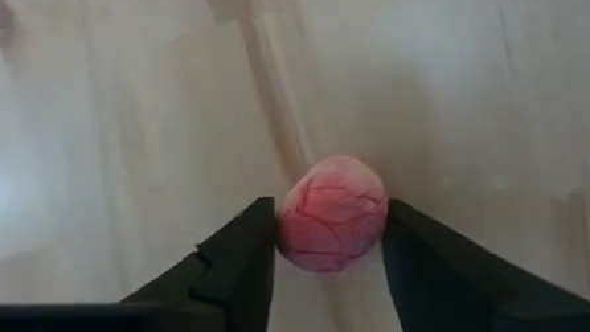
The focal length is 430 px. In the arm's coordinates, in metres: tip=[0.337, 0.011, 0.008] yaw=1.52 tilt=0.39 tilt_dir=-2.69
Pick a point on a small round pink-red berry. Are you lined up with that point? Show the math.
Small round pink-red berry: at (332, 213)
Going straight down, the gripper lands at: (329, 215)
Offset right in the image: about 0.002 m
Offset up in the image: about 0.003 m
Image right, in the arm's axes = (cos(yaw), sin(yaw)) = (cos(1.52), sin(1.52)) = (0.051, 0.999)
Image up, in the arm's axes = (-sin(yaw), cos(yaw)) = (-0.999, 0.051)
Move = offset right * image right + offset up * image up = 0.002 * (0.051, 0.999) + 0.003 * (-0.999, 0.051) = (-0.003, 0.002) m
Goal = tip + move = (0.337, 0.011) + (-0.003, 0.002) = (0.334, 0.013) m
Length of the move = sqrt((-0.003)^2 + 0.002^2) = 0.004 m
Lined up (within 0.02 m)? 0.004 < 0.02, so yes
